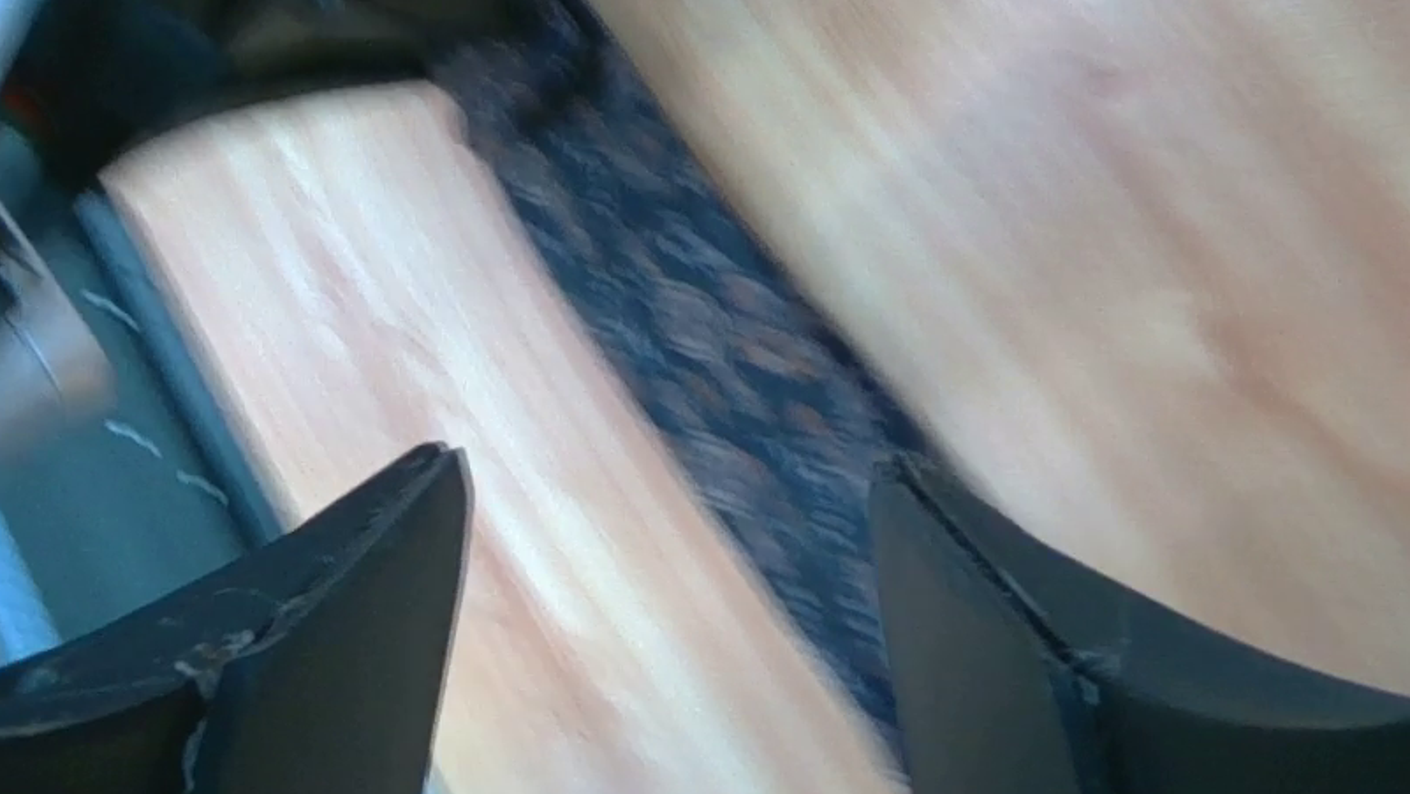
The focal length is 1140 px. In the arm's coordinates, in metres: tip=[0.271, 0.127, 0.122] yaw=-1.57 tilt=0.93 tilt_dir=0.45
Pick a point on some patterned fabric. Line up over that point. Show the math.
Patterned fabric: pixel (778, 421)
Spot straight below the gripper: (933, 389)
Gap right in the picture ≈ -0.033 m
Gap up in the picture ≈ -0.008 m
Picture right, in the arm's axes = (cos(yaw), sin(yaw)) = (cos(-1.57), sin(-1.57)) = (0.001, -1.000)
Picture up, in the arm's axes = (-sin(yaw), cos(yaw)) = (1.000, 0.001)
Move = gap right × picture right + gap up × picture up = -0.033 × (0.001, -1.000) + (-0.008) × (1.000, 0.001) = (-0.008, 0.033) m
Target = tip + move = (0.271, 0.127) + (-0.008, 0.033) = (0.263, 0.160) m
Length of the move = √((-0.008)² + 0.033²) = 0.034 m
Already lined up (within 0.02 m)? 0.034 ≥ 0.02, so no
